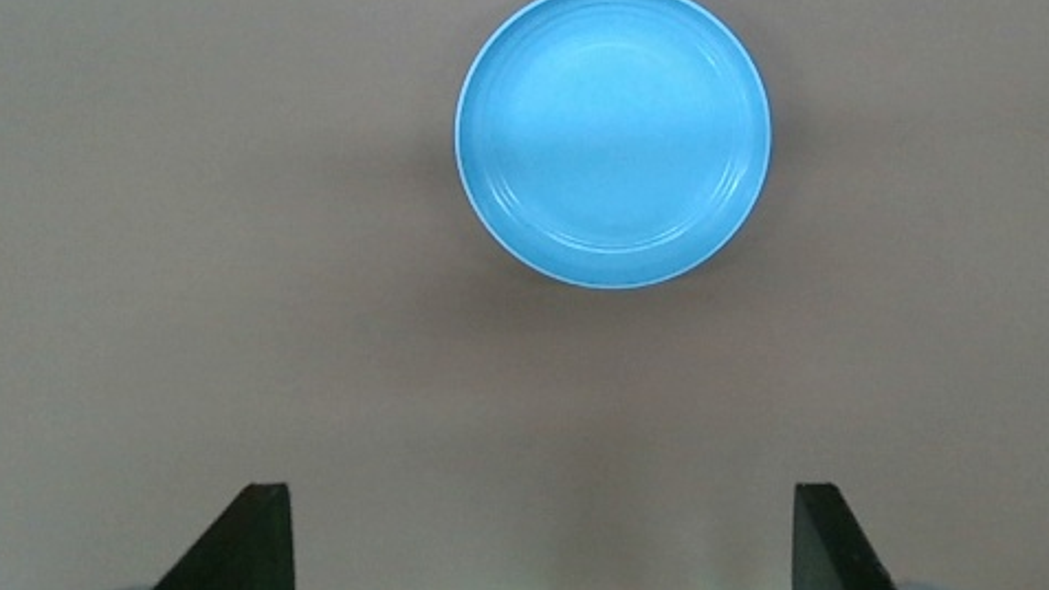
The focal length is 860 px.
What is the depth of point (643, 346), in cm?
59.6
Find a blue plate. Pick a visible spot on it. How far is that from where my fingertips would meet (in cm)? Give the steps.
Where the fingertips would meet: at (545, 501), depth ≈ 16.4 cm
Blue plate: at (614, 126), depth ≈ 54.9 cm
Ahead = object depth − fingertip depth = 54.9 − 16.4 = 38.5 cm
Right of the fingertips ≈ 2.1 cm
Down from the fingertips ≈ -9.6 cm
Total distance = √(ahead² + right² + down²) = √(38.5² + 2.1² + (-9.6)²) = 39.7 cm
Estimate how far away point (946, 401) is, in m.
0.609
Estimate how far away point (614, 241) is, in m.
0.565
